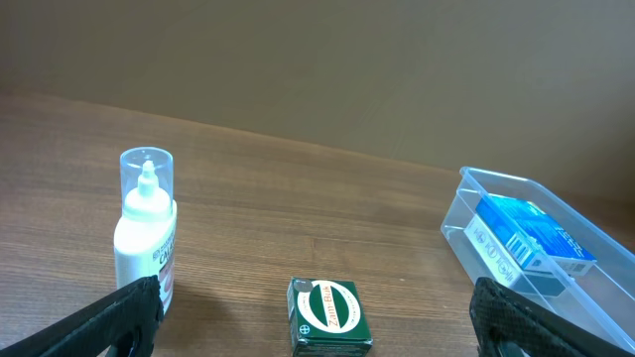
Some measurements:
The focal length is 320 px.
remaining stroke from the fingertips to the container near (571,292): 13.3cm.
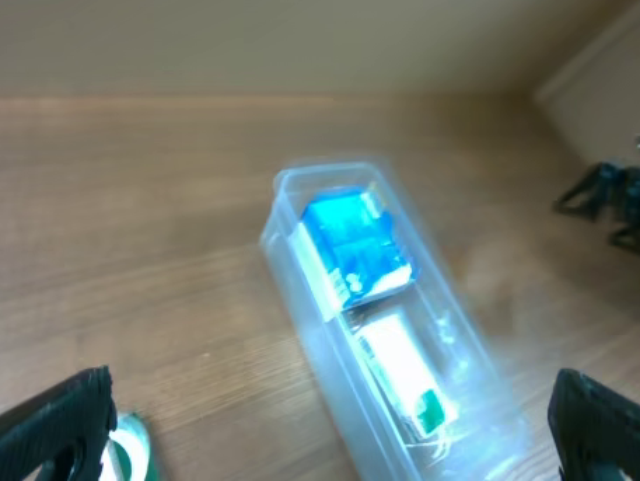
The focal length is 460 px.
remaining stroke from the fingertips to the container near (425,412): 24.3cm.
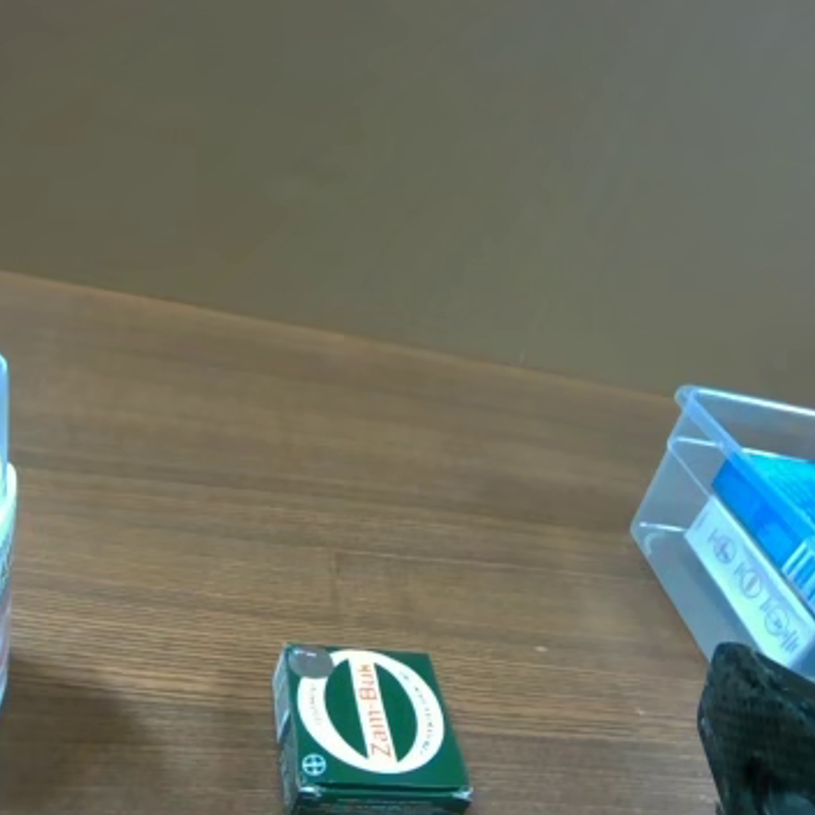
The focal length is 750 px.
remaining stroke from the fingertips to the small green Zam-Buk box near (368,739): 11.2cm.
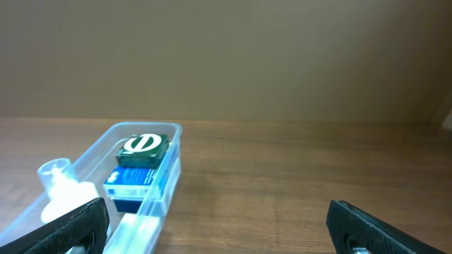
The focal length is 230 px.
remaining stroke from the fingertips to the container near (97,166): 23.9cm.
